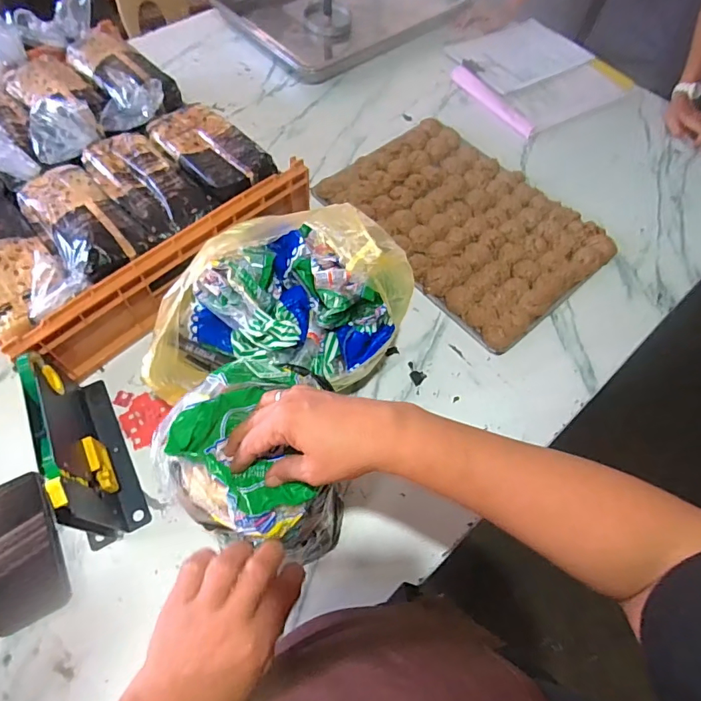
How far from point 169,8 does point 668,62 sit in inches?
50.30

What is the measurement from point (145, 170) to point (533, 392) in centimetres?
66.3

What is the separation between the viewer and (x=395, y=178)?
87.0cm

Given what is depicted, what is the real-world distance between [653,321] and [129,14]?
52.13 inches

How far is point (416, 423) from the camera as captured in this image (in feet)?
1.081

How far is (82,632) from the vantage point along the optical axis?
1.712ft

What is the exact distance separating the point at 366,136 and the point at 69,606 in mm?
898

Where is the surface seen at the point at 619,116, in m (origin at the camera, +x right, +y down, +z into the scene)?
(0.588, -0.511, 1.017)

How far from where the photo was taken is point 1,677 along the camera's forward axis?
1.637 ft

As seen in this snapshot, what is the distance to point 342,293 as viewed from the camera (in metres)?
0.578

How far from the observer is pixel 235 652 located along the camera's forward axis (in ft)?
0.923

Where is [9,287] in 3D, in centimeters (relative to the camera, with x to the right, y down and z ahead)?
(-42.0, -7.7, 57.4)

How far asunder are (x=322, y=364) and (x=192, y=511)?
0.284 m

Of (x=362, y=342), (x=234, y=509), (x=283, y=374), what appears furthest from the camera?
(x=362, y=342)

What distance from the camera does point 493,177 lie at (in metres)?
0.881

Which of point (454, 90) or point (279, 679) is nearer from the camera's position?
point (279, 679)

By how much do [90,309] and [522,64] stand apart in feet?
3.497

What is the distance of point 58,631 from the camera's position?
1.710 ft

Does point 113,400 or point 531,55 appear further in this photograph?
point 531,55

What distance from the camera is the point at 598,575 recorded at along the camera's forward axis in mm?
303

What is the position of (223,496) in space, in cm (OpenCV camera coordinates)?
(-9.6, 11.0, 35.2)

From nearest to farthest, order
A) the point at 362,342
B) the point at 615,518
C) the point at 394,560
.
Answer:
the point at 615,518 < the point at 394,560 < the point at 362,342

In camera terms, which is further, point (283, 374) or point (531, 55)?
point (531, 55)
